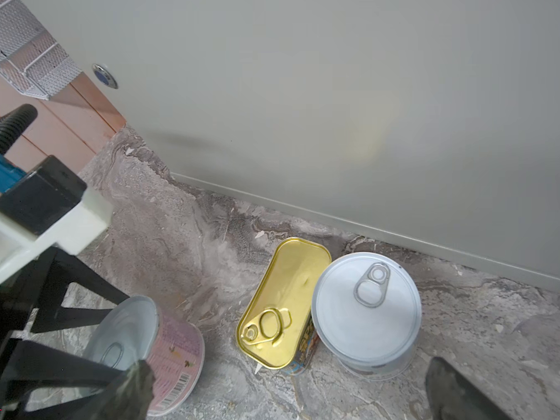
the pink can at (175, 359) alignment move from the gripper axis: Left 87 millimeters, down 110 millimeters
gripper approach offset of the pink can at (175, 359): 90 millimeters
